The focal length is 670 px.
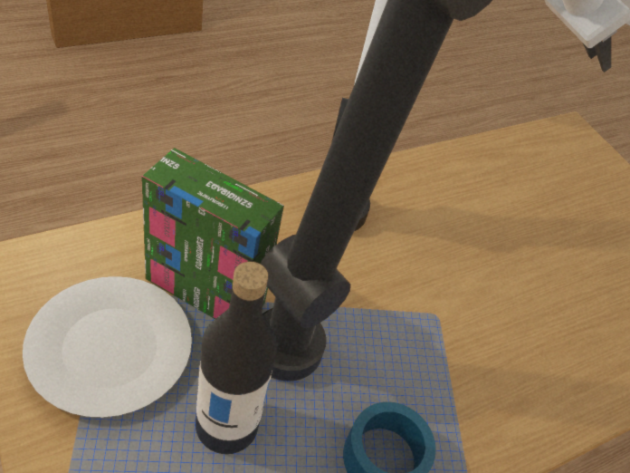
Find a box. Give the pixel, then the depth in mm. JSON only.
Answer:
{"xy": [203, 230], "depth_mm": 786}

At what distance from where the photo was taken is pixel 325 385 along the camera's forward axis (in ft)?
2.851

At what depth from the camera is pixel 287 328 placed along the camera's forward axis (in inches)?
31.74

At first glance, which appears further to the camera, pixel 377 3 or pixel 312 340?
pixel 312 340

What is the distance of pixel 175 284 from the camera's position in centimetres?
89.6

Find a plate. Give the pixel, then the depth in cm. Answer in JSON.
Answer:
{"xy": [107, 346], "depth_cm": 84.8}

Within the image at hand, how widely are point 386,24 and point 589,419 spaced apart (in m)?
0.633

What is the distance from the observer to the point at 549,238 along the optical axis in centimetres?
111.5

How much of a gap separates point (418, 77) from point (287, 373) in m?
0.431

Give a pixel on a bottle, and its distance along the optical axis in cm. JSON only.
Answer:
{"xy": [235, 366], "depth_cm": 64.3}

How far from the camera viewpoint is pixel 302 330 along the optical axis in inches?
31.84

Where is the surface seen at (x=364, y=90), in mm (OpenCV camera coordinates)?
(43, -128, 586)

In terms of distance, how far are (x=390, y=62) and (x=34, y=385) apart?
1.819ft

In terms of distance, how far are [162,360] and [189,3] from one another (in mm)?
2014

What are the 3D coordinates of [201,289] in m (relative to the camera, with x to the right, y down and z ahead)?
(-0.148, 0.069, 0.872)

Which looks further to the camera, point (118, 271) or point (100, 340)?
point (118, 271)

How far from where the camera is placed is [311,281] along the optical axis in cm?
73.6

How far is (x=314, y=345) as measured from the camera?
864 mm

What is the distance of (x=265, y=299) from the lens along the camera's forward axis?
3.046 ft
